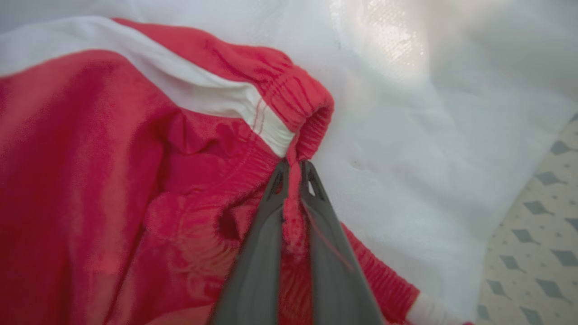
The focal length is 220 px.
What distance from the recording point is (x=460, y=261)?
11.1 cm

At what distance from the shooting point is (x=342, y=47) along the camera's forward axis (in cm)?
10.3

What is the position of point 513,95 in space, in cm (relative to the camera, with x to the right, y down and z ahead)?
(10.2, -2.8, 9.5)

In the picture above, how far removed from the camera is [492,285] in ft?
0.331

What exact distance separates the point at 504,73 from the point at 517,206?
63 millimetres

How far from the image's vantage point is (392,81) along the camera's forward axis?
104mm

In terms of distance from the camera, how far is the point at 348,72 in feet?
0.345

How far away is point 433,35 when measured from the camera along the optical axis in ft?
0.310

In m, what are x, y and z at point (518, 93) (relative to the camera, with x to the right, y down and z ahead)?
(0.103, -0.028, 0.095)

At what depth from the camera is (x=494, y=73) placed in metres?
0.094

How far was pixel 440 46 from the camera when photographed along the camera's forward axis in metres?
0.096

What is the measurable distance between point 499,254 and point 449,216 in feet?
0.088

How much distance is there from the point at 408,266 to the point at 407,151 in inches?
2.37

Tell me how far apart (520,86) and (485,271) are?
90mm
